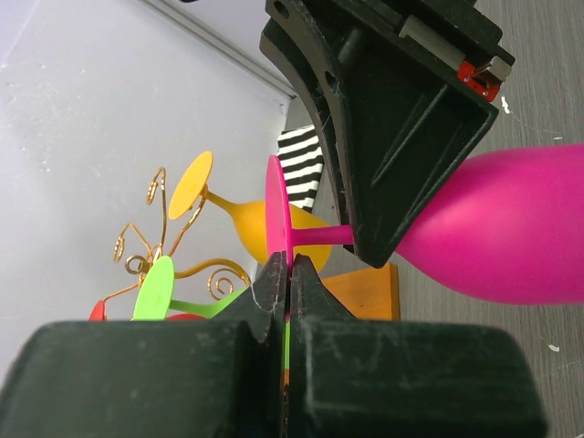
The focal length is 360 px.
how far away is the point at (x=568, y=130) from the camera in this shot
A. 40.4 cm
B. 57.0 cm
A.
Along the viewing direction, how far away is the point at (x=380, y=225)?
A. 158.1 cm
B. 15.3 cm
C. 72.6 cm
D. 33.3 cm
B.
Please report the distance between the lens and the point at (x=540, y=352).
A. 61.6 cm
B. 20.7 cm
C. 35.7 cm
C.
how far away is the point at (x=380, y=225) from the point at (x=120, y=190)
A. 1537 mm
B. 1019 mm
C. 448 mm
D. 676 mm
D.
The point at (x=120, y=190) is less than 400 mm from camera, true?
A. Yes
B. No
B.
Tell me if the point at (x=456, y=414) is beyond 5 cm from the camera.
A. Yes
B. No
B.
